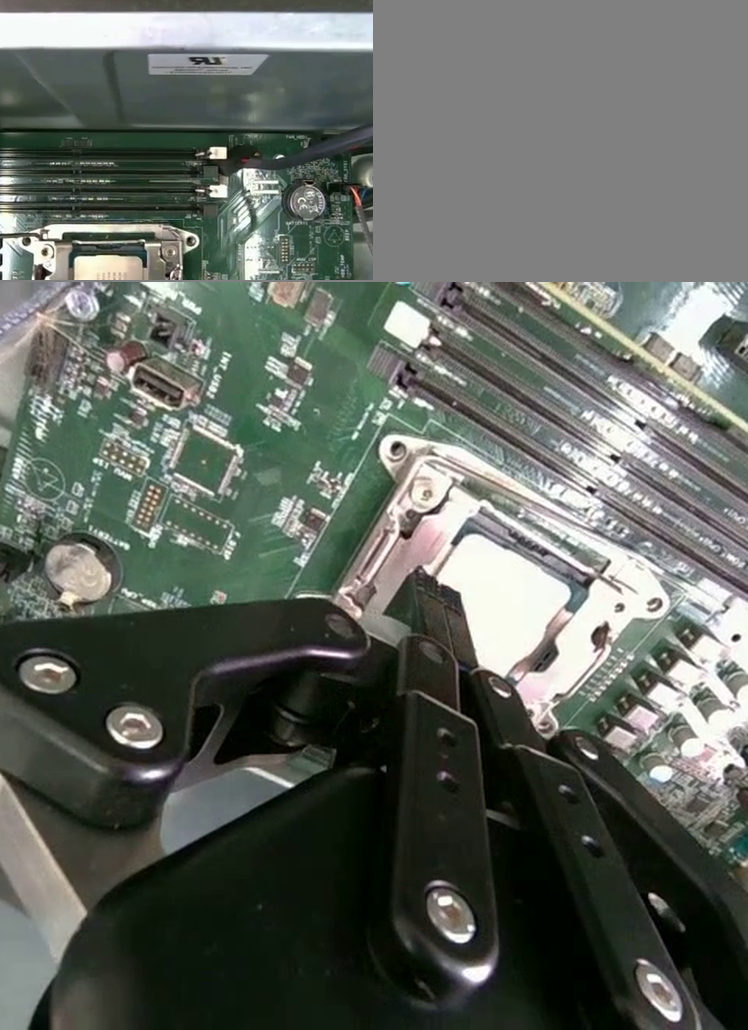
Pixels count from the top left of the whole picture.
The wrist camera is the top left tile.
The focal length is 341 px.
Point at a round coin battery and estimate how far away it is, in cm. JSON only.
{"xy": [304, 202], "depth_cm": 19.2}
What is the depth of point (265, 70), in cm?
9.5
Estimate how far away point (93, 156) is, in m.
0.196
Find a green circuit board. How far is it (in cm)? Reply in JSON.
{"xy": [260, 247], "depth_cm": 19.7}
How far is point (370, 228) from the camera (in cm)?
21.4
